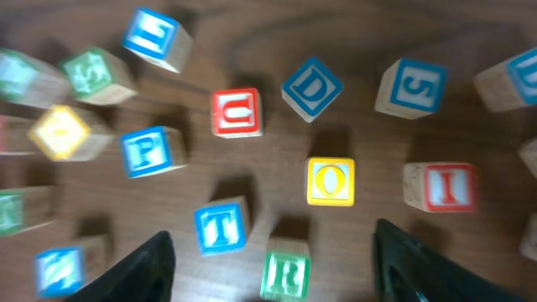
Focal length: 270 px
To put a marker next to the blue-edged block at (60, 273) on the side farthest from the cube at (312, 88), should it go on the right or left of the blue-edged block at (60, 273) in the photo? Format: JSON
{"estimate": "left"}

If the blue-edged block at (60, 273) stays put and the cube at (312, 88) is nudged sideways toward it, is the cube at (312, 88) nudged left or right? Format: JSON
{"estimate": "left"}

